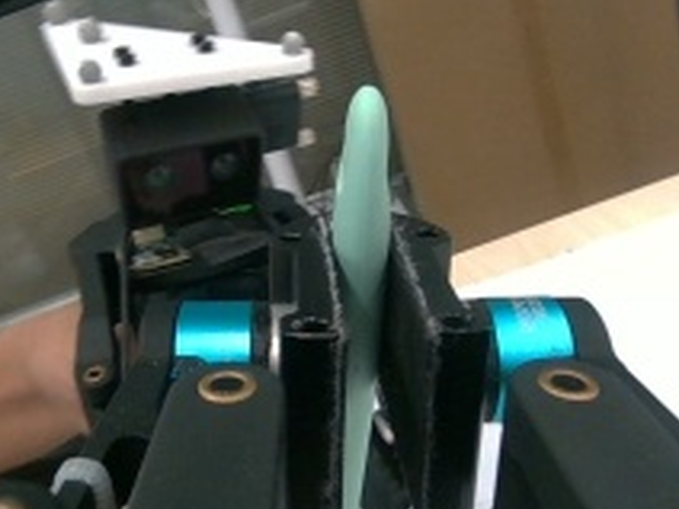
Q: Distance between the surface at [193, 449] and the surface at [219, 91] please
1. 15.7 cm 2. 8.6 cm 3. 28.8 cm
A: 1
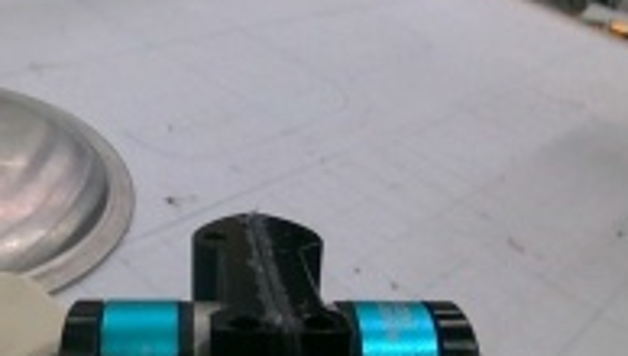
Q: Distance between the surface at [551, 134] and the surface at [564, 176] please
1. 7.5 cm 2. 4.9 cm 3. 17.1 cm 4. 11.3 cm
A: 2
